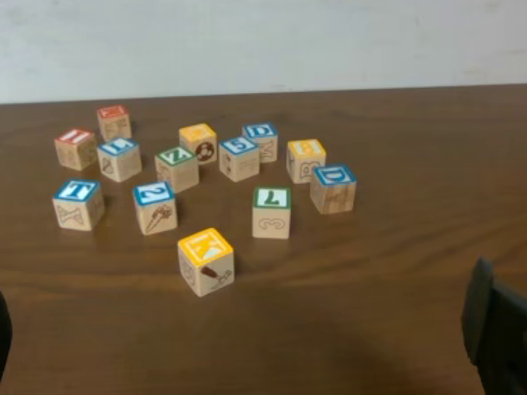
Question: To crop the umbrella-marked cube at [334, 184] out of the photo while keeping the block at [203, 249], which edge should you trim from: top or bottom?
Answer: top

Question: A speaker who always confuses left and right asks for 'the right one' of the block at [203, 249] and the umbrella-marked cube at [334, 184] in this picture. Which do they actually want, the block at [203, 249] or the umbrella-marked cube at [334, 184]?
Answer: the block

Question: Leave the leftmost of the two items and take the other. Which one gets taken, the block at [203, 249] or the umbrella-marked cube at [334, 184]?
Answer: the umbrella-marked cube

